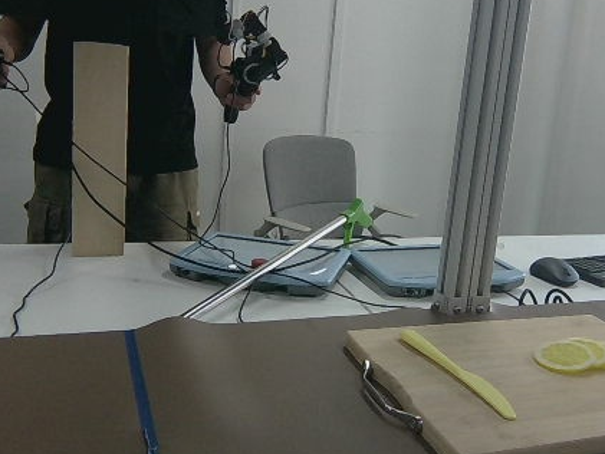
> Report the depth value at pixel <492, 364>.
Around 0.648 m.
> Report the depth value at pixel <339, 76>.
Around 2.716 m.
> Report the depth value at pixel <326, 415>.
Around 0.570 m.
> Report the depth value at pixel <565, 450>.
Around 0.523 m.
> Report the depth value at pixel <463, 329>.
Around 0.728 m.
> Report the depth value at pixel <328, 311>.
Around 1.085 m.
